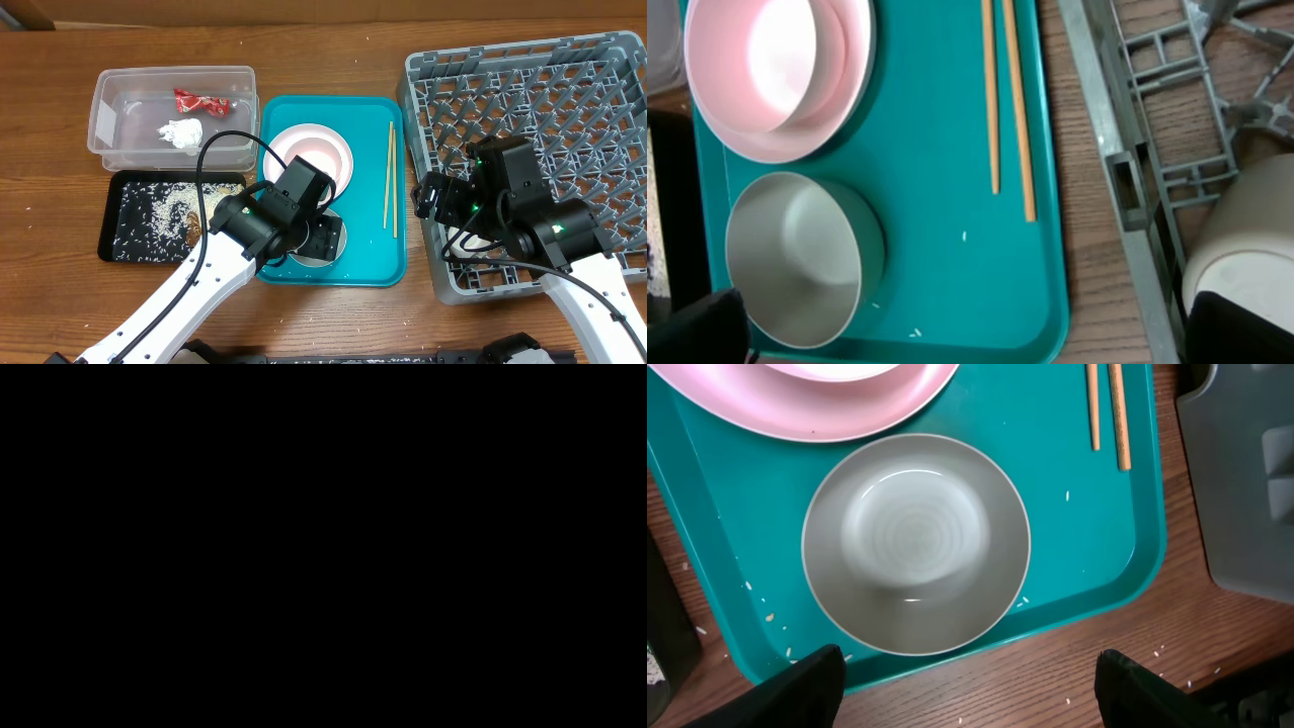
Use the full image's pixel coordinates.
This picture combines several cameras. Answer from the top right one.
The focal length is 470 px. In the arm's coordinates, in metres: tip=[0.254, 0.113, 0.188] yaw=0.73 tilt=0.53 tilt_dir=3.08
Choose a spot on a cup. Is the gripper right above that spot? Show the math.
Cup: pixel (1291, 257)
Going straight down, the gripper lands at: (1093, 186)
Error right in the image: about 0.075 m
Error up in the image: about -0.003 m
Image right, in the arm's axes = (cos(yaw), sin(yaw)) = (cos(0.73), sin(0.73)) = (0.745, 0.667)
Image up, in the arm's axes = (-sin(yaw), cos(yaw)) = (-0.667, 0.745)
Move = error right * image right + error up * image up = 0.075 * (0.745, 0.667) + (-0.003) * (-0.667, 0.745) = (0.058, 0.048) m
Goal = tip + move = (0.254, 0.113) + (0.058, 0.048) = (0.312, 0.161) m
Length of the move = sqrt(0.058^2 + 0.048^2) = 0.075 m
Lined up (within 0.02 m)? 0.075 >= 0.02, so no
